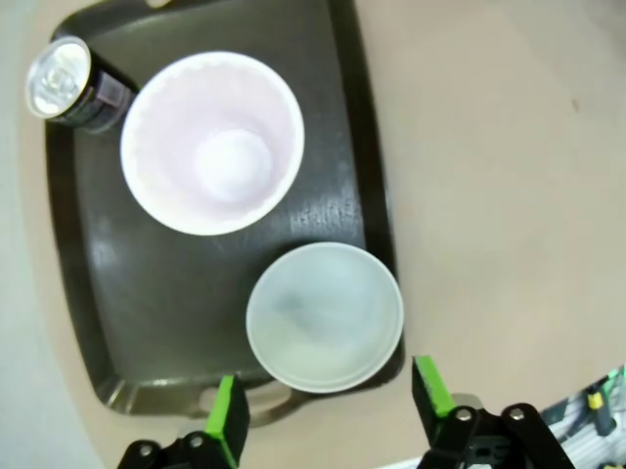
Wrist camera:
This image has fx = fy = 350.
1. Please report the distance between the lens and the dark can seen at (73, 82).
about 15.4cm
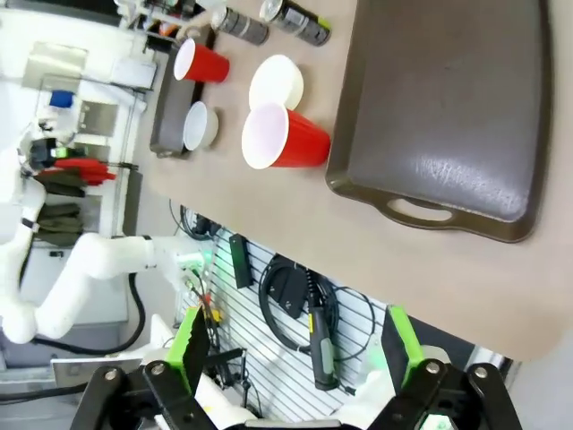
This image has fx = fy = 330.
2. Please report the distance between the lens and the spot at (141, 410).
about 8.7cm
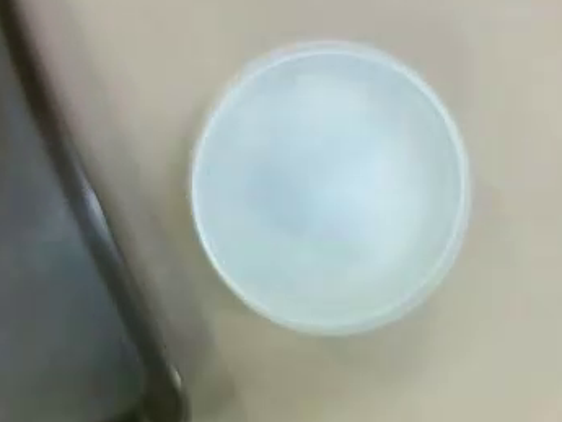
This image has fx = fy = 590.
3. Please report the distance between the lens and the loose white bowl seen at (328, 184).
about 25.9cm
